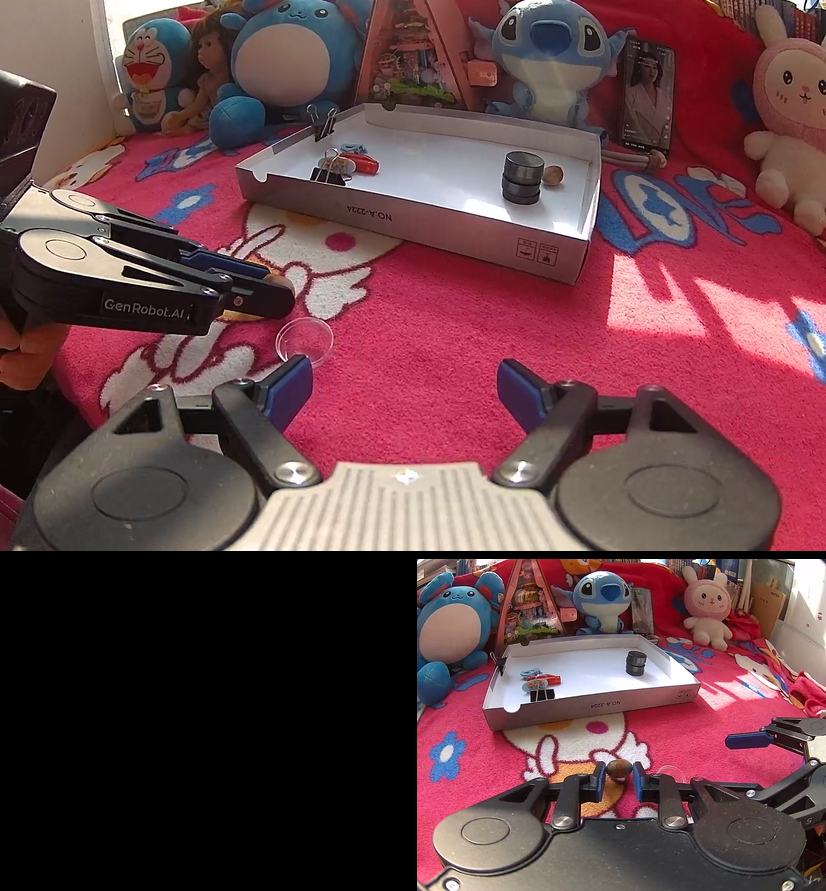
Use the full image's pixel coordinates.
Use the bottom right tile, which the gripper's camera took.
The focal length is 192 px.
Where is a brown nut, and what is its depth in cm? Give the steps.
Pixel: (618, 769)
Opposite edges: (618, 778), (619, 758)
Size in the image = √((619 - 618)² + (778 - 758)²) = 20 px
Physical size ≈ 1.6 cm
Distance = focal length · physical size / size in the image = 192 · 1.6 / 20 = 15.4 cm
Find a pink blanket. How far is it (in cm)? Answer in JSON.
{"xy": [673, 725], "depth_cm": 24.3}
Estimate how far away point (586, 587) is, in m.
0.349
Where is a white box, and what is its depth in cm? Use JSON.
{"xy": [595, 707], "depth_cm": 22.4}
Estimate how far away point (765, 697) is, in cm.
35.0
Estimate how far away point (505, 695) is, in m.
0.243
